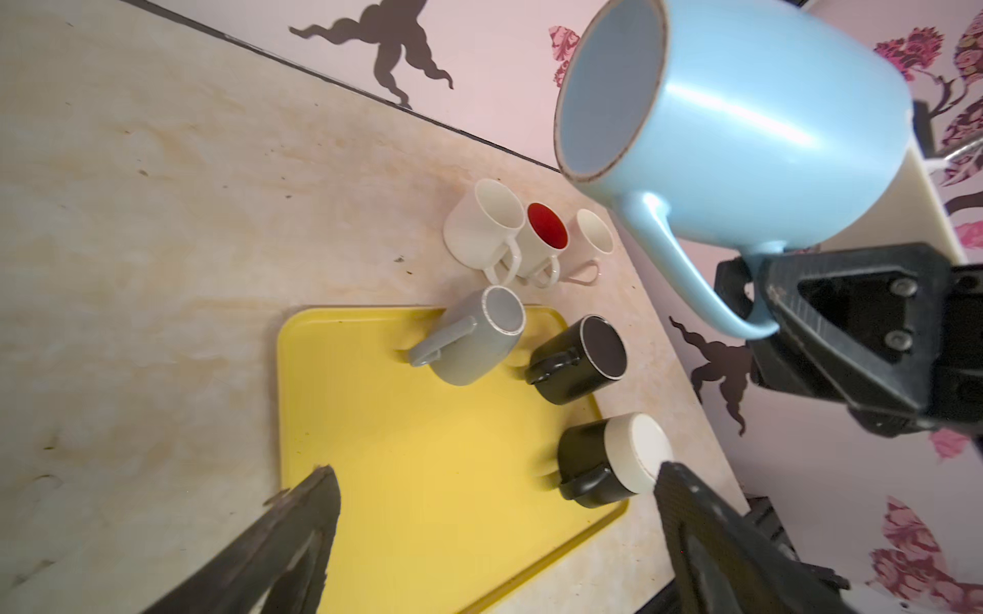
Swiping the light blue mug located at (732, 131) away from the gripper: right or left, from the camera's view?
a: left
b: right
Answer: b
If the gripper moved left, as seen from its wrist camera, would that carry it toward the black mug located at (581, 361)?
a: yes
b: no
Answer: b
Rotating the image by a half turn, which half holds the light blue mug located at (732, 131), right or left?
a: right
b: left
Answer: b
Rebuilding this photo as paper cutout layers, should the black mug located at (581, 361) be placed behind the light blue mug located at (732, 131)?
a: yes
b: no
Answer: a
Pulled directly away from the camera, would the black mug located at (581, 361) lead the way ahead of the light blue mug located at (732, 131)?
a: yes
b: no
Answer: a
